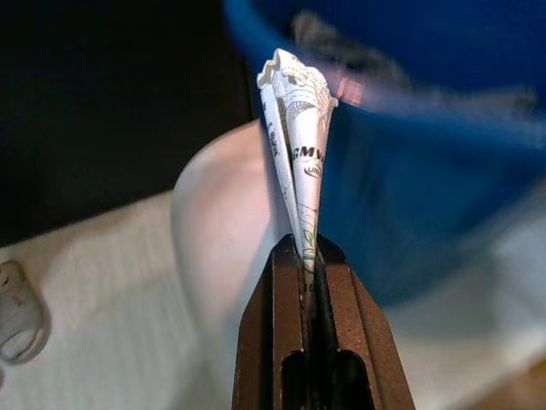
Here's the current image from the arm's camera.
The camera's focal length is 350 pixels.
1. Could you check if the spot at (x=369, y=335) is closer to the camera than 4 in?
Yes
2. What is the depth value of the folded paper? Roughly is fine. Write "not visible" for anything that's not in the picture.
The folded paper sits about 4 in away.
